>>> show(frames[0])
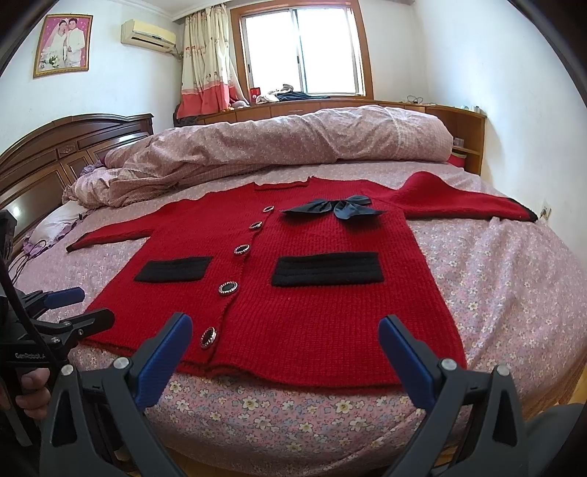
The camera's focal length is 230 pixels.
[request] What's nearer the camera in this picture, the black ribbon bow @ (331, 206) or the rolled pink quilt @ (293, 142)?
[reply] the black ribbon bow
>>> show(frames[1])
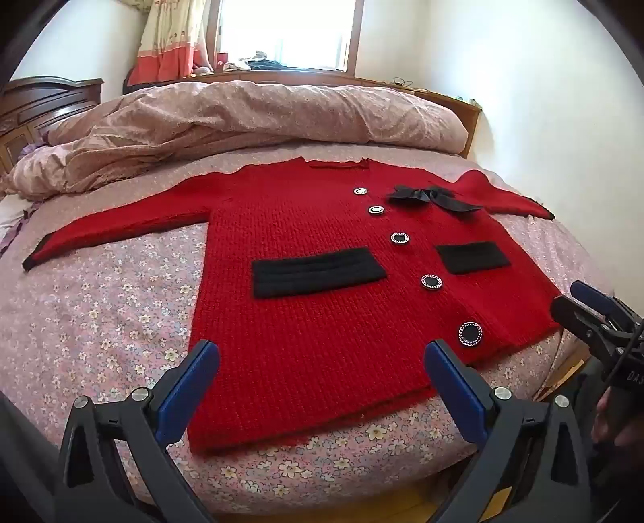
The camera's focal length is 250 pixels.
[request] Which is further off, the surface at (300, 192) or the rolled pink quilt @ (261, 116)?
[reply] the rolled pink quilt @ (261, 116)
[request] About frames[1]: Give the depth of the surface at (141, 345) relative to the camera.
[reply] 6.0 inches
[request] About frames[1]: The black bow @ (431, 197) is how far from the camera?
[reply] 14.8 inches
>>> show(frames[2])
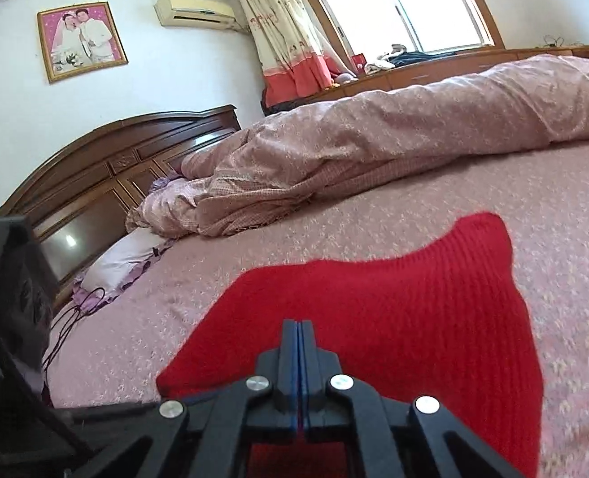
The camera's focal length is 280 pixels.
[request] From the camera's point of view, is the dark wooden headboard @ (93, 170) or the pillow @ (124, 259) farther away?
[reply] the dark wooden headboard
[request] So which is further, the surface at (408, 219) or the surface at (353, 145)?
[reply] the surface at (353, 145)
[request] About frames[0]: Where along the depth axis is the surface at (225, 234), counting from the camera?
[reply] 13.3 inches
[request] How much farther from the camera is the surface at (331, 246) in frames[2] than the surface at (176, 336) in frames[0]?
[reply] 11.7 inches
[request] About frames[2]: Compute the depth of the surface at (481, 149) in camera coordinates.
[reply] 15.8 inches
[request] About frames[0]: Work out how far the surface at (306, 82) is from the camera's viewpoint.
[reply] 86.4 inches
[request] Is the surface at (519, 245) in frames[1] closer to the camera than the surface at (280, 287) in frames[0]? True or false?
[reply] false
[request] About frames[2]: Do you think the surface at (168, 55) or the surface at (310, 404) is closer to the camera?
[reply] the surface at (310, 404)
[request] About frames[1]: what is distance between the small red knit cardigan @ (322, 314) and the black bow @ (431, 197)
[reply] 11.9 inches
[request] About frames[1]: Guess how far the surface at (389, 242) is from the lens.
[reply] 10.5 inches
